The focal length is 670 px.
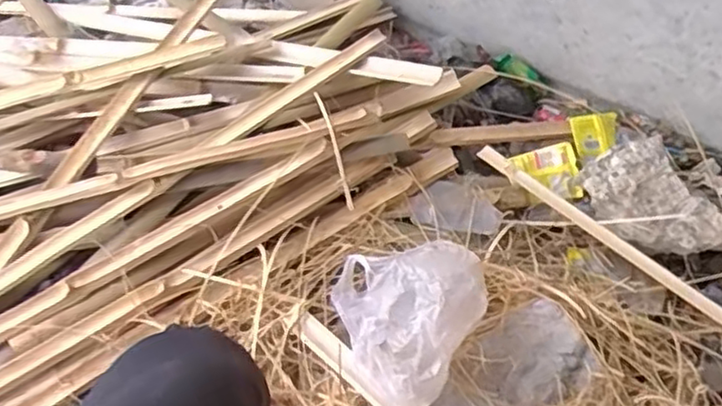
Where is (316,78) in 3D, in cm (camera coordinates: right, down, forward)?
(-7.2, -20.6, 110.3)

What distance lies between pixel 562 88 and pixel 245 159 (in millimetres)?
603

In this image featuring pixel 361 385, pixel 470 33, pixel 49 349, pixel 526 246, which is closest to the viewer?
pixel 361 385

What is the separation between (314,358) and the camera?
902 mm

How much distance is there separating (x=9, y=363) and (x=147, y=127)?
40.2 centimetres

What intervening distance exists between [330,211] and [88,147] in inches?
15.06

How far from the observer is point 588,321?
91.3cm

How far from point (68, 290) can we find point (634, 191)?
2.809 ft

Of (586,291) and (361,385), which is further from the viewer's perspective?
(586,291)

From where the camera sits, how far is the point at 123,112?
109.7cm

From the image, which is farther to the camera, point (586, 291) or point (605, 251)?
point (605, 251)

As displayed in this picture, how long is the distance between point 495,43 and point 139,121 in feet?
2.117

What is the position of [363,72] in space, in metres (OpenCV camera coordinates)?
(0.005, -0.217, 1.107)

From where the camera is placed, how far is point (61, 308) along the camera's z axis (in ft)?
3.113

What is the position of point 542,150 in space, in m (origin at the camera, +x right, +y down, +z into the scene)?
(0.317, -0.091, 1.152)

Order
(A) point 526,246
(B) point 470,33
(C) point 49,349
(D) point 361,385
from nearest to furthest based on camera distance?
(D) point 361,385, (C) point 49,349, (A) point 526,246, (B) point 470,33

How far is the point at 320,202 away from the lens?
105.6 centimetres

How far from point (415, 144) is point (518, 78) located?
0.279 m

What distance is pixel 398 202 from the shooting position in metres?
1.092

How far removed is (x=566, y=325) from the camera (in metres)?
0.893

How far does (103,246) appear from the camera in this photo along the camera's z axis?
1005 millimetres

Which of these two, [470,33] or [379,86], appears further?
[470,33]

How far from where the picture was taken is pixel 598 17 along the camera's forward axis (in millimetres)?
1104
